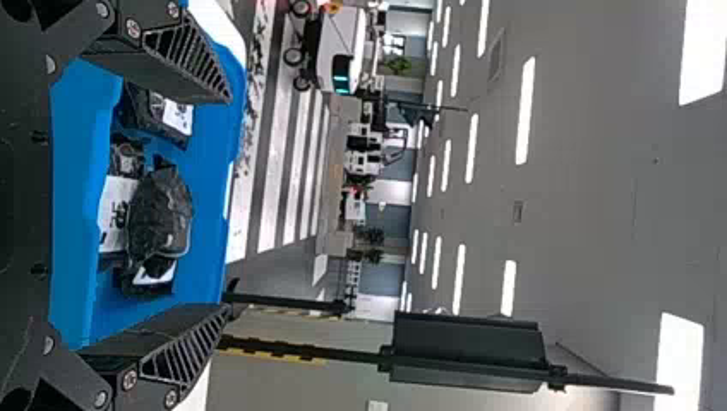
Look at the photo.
Seen from the camera, which is farther off, the surface at (592,283) or the surface at (698,86)? Reply in plain English. -> Of the surface at (592,283) and the surface at (698,86), the more distant from the viewpoint is the surface at (592,283).
What is the depth value of the surface at (480,194)? Reply in plain English. -> From the lens, the surface at (480,194) is about 6.1m away.
How far does the surface at (518,194) lie from the point of view of this shot? Reply in plain English. -> The surface at (518,194) appears at a camera distance of 4.5m.
Depth reading at the surface at (573,327)? Reply in plain English. -> The surface at (573,327) sits 3.0m from the camera.
Of the surface at (626,360) and the surface at (489,93), which has the smaller depth? Reply in plain English. -> Checking the surface at (626,360) against the surface at (489,93), the one with less depth is the surface at (626,360).
Estimate the real-world distance between the surface at (489,93) and the surface at (480,194). Reply in plain English. -> Between the surface at (489,93) and the surface at (480,194), the distance is 1.7m.
Length of the straight line joining the surface at (573,327) and the surface at (518,194)? Reply in plain English. -> The actual distance between the surface at (573,327) and the surface at (518,194) is close to 1.9m.
